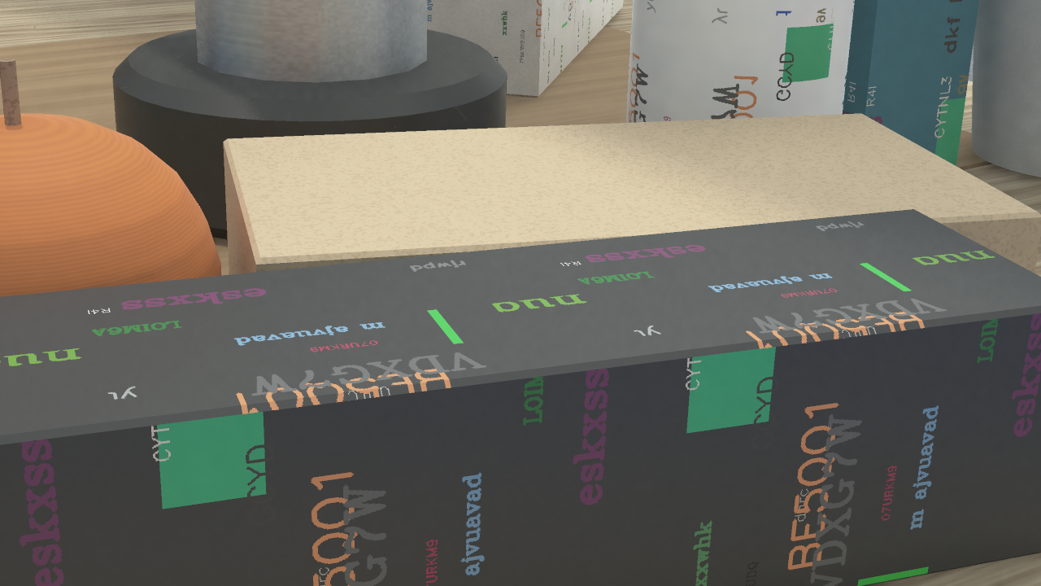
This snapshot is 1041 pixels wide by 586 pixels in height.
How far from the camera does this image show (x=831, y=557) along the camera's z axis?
22.0cm

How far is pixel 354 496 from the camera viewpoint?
189mm

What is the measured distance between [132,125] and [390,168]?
0.106m

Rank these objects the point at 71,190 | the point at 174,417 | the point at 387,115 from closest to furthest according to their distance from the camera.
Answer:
1. the point at 174,417
2. the point at 71,190
3. the point at 387,115

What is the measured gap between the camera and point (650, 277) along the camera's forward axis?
224 mm

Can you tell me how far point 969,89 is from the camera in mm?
528

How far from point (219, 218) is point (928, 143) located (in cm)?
19.5

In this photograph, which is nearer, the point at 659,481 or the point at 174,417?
the point at 174,417

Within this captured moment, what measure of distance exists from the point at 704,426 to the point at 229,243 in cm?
12.9

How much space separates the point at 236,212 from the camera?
0.895 feet

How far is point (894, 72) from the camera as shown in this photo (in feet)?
1.318

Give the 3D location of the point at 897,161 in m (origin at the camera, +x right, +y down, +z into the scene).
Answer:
(0.074, -0.026, 0.296)

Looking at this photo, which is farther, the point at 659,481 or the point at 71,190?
the point at 71,190

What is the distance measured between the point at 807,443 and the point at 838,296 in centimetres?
2.3

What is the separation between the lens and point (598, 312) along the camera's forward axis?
21.1 cm

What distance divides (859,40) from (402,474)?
250mm

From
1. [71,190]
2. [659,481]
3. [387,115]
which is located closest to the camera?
[659,481]

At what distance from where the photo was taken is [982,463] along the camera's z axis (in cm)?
22.4

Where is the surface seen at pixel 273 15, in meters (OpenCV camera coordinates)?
(-0.058, -0.065, 0.353)

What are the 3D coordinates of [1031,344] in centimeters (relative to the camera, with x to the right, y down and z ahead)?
(7.4, 0.7, 21.9)

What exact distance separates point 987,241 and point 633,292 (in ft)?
0.270

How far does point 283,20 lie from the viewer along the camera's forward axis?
1.158 ft
